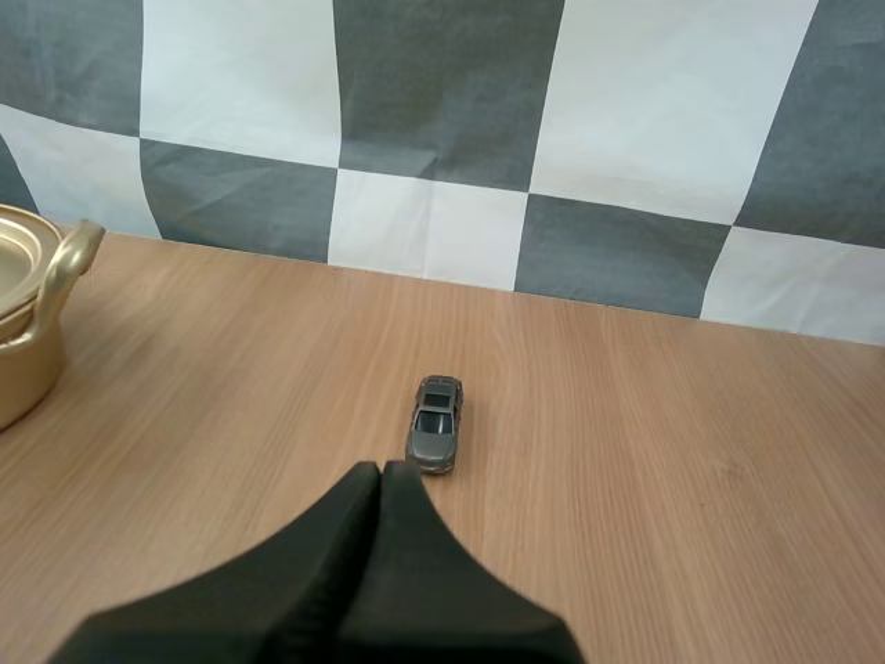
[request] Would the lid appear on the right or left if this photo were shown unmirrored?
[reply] left
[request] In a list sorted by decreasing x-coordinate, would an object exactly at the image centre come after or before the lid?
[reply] before
